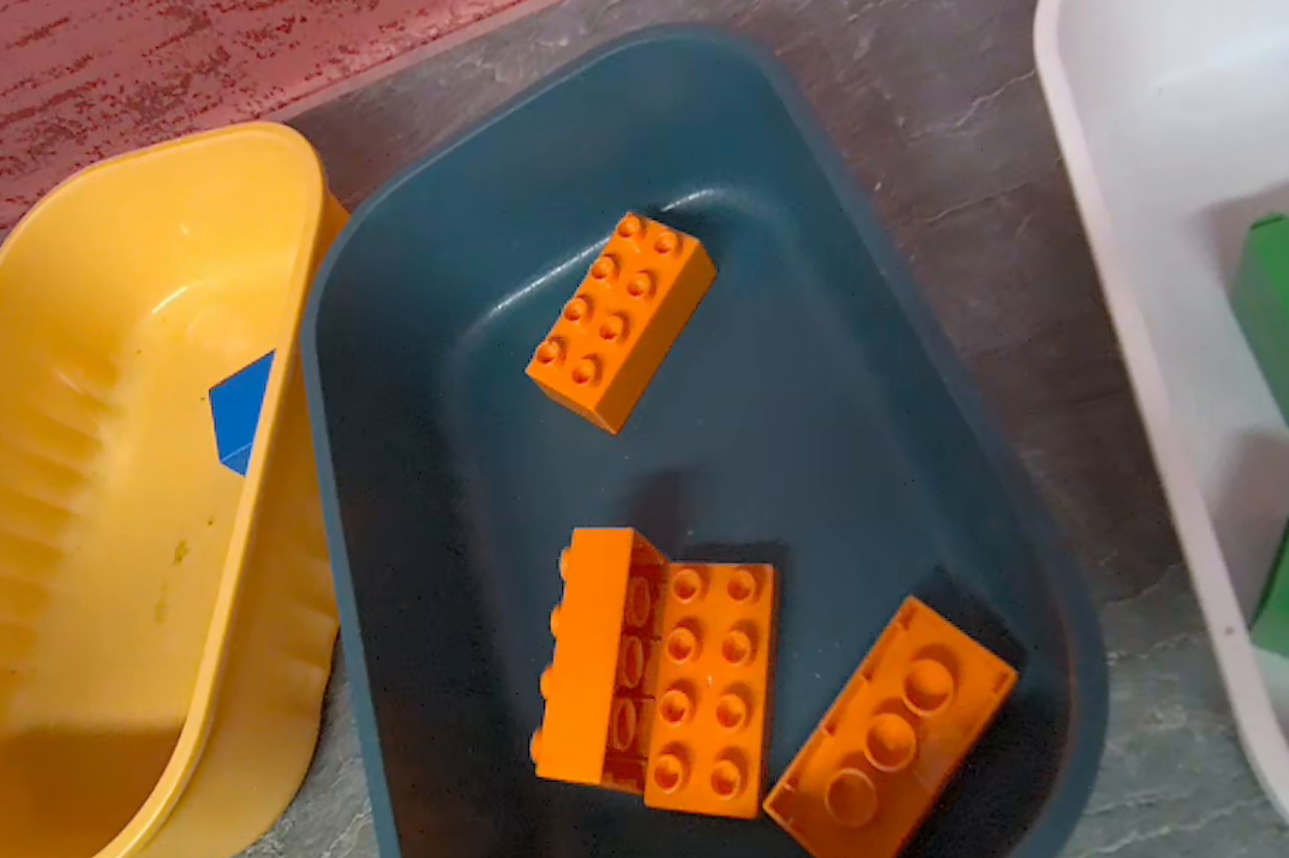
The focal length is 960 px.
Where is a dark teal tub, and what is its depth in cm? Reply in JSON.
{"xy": [782, 435], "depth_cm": 29.2}
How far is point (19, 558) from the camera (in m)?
0.366
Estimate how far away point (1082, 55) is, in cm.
25.4
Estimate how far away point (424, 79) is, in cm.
42.7
